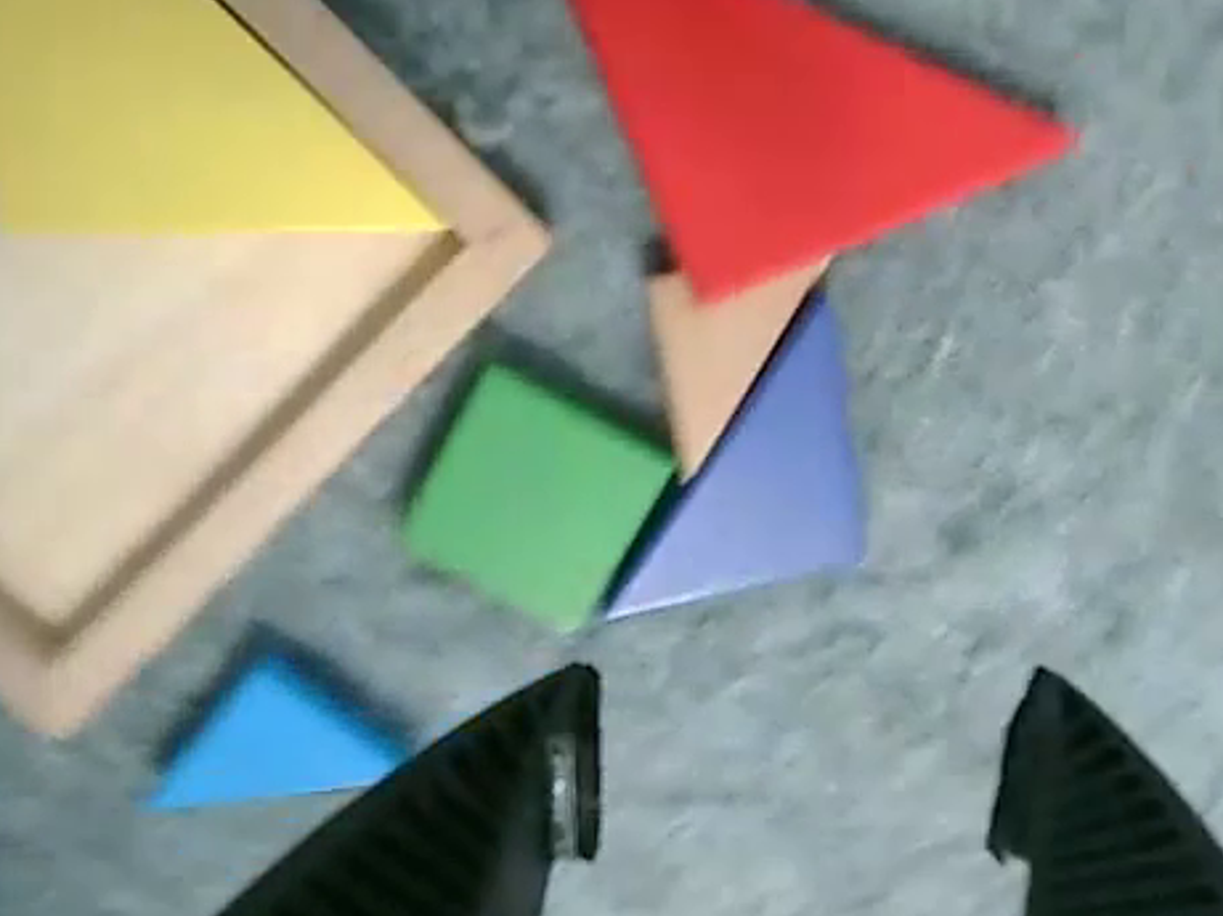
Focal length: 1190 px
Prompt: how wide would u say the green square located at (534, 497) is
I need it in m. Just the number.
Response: 0.036

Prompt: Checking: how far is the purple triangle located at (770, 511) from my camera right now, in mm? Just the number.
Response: 206

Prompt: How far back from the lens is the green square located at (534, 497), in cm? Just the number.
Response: 20.3

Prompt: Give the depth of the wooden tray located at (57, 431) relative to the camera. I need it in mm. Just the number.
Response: 201

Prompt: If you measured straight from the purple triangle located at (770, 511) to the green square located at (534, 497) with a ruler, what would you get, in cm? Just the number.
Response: 4.1

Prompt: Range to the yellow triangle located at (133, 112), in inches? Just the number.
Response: 7.2

